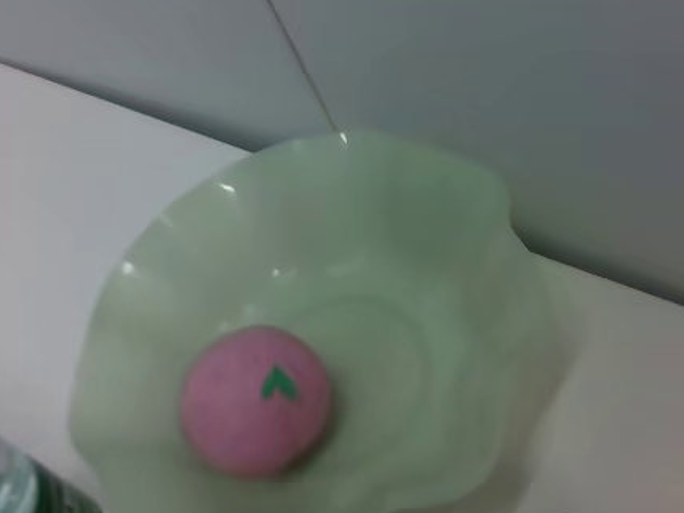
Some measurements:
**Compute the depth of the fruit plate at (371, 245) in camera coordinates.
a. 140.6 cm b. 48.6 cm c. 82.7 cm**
b

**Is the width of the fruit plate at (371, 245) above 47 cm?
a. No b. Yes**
a

